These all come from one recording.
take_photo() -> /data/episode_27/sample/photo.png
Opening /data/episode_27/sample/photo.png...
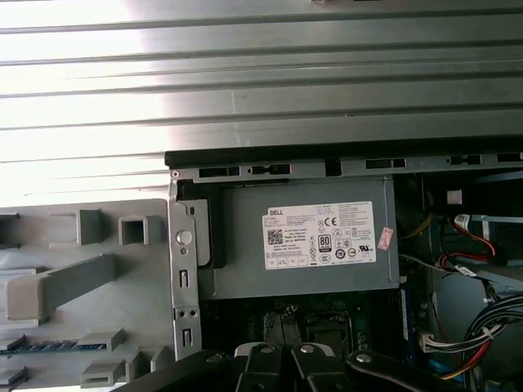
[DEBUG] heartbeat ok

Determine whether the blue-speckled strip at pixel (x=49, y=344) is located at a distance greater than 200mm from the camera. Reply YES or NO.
YES

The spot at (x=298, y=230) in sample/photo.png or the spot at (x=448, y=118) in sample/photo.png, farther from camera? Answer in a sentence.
Checking the spot at (x=298, y=230) in sample/photo.png against the spot at (x=448, y=118) in sample/photo.png, the farther from the camera turns out to be the spot at (x=448, y=118) in sample/photo.png.

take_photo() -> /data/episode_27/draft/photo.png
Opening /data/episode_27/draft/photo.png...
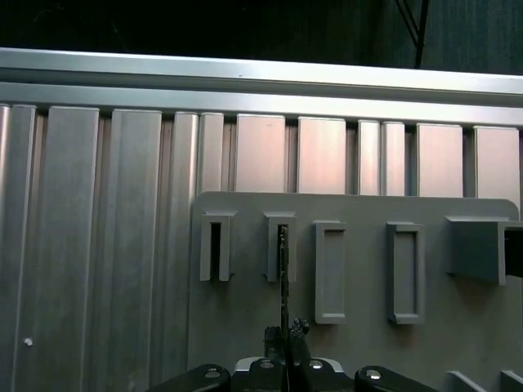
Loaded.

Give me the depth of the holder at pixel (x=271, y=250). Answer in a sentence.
The z-distance from the camera to the holder at pixel (x=271, y=250) is 191mm.

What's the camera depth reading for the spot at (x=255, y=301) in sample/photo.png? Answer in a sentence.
In camera coordinates, the spot at (x=255, y=301) in sample/photo.png has a depth of 357mm.

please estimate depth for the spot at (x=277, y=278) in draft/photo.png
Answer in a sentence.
Relative to the camera, the spot at (x=277, y=278) in draft/photo.png sits at a depth of 190mm.

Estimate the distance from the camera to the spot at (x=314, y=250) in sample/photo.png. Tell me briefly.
The depth of the spot at (x=314, y=250) in sample/photo.png is 224mm.

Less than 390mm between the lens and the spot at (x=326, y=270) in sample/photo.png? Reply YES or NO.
YES

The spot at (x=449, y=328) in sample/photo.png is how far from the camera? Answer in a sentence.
The spot at (x=449, y=328) in sample/photo.png has a depth from the camera of 371mm.

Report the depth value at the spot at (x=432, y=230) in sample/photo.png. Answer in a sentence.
Looking through the camera, the spot at (x=432, y=230) in sample/photo.png is about 370mm away.

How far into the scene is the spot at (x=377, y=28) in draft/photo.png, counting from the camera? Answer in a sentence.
The estimated depth of the spot at (x=377, y=28) in draft/photo.png from the camera is 1083mm.

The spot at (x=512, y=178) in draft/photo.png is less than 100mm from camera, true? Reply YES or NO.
NO

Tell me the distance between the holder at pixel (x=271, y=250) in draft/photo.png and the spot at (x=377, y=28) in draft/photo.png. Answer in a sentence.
The distance from the holder at pixel (x=271, y=250) in draft/photo.png to the spot at (x=377, y=28) in draft/photo.png is 1149mm.

